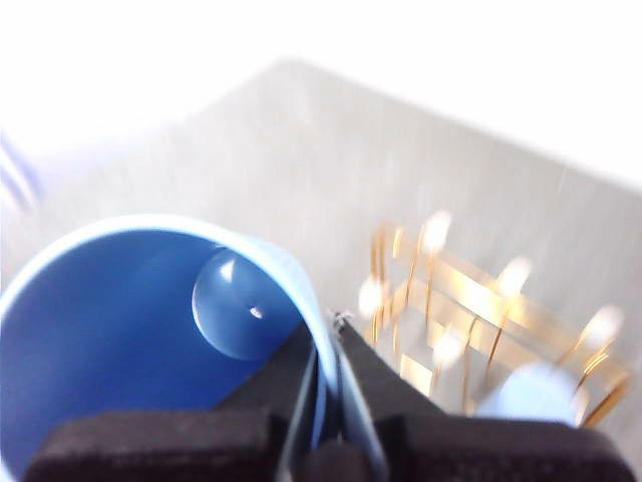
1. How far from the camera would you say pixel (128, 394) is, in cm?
15.1 cm
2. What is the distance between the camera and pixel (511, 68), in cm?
69.1 cm
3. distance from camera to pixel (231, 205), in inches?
26.9 in
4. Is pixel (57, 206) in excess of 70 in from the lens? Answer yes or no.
No
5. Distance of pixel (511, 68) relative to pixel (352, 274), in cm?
40.6 cm
